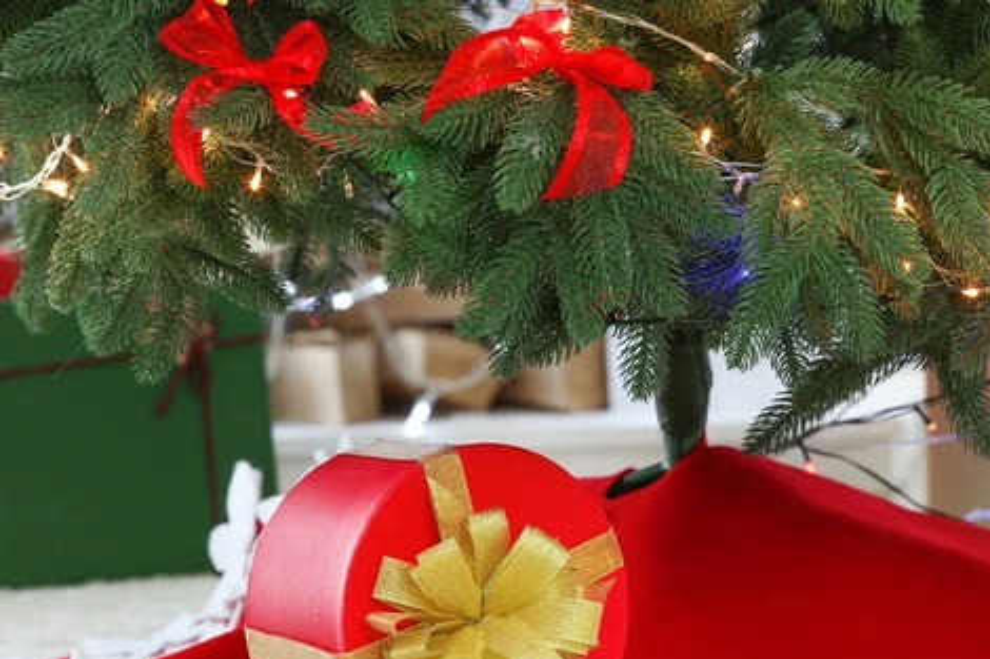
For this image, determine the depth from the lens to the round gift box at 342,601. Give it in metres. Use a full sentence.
The range from the camera to the round gift box at 342,601 is 1.396 m.
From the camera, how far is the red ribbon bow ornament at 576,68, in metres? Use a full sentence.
From where the picture was taken, the red ribbon bow ornament at 576,68 is about 1.365 m away.
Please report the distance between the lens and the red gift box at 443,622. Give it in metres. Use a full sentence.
In camera coordinates, the red gift box at 443,622 has a depth of 1.440 m.
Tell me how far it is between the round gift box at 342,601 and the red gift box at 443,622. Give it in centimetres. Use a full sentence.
From the round gift box at 342,601 to the red gift box at 443,622 it is 7.0 cm.
